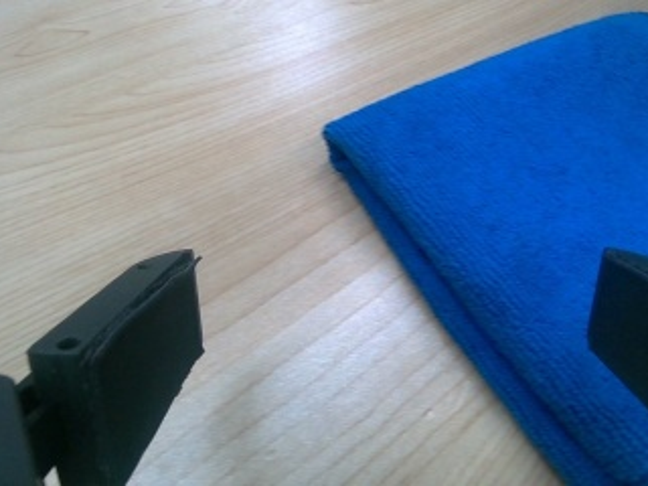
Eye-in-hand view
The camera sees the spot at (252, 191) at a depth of 161 millimeters.
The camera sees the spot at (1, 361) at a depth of 130 millimeters.
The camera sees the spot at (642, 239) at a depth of 125 millimeters.
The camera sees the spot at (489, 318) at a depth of 121 millimeters.
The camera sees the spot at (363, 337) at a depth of 133 millimeters.
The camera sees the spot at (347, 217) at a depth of 155 millimeters.
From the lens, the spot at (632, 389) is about 78 millimeters away.
